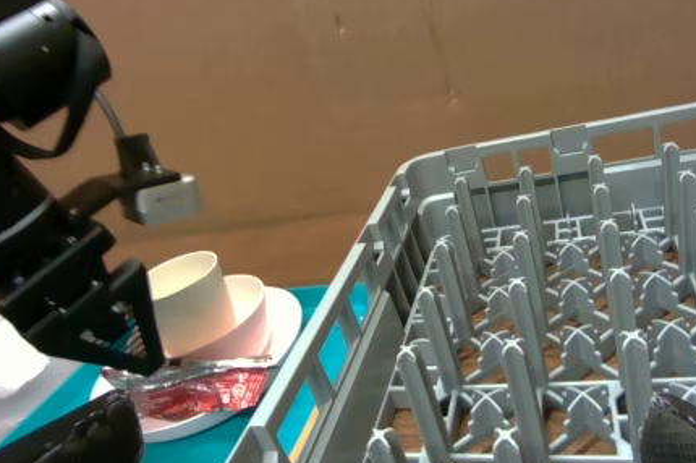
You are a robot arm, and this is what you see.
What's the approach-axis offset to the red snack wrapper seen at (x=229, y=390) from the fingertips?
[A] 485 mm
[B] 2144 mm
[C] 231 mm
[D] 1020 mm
C
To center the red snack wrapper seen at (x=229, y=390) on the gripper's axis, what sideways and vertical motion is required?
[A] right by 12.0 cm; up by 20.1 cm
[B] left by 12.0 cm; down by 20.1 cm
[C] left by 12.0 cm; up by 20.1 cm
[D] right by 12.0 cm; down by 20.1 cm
B
